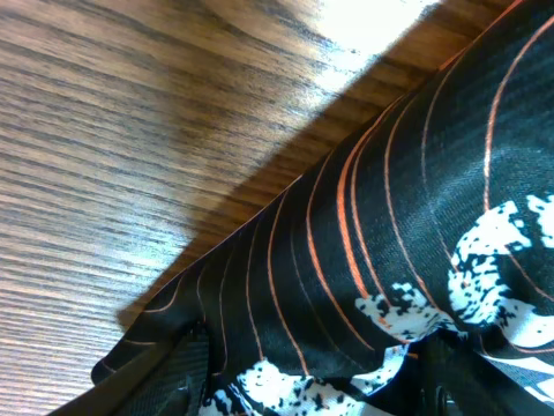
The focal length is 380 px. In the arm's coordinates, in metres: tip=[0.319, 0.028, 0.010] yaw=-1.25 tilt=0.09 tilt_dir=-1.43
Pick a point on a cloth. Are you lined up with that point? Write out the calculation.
Cloth: at (481, 225)
Spot straight below the gripper: (313, 341)
Offset right in the picture ≈ 0.029 m
Offset up in the picture ≈ 0.040 m
Picture right, in the arm's axes = (cos(yaw), sin(yaw)) = (cos(-1.25), sin(-1.25)) = (0.315, -0.949)
Picture up, in the arm's axes = (-sin(yaw), cos(yaw)) = (0.949, 0.315)
Move = offset right × picture right + offset up × picture up = 0.029 × (0.315, -0.949) + 0.040 × (0.949, 0.315) = (0.047, -0.015) m
Goal = tip + move = (0.319, 0.028) + (0.047, -0.015) = (0.366, 0.013) m
Distance to move = √(0.047² + (-0.015)²) = 0.049 m
Lined up (within 0.02 m)? 0.049 ≥ 0.02, so no
